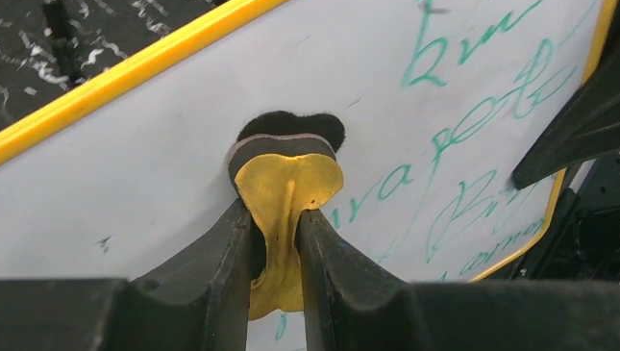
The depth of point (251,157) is 12.3 cm.
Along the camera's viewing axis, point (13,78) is 34.2 cm out.
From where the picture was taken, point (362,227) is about 19.9 cm away.
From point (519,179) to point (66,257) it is 22.1 cm.
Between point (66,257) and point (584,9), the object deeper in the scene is point (584,9).
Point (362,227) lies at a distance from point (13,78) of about 33.7 cm.
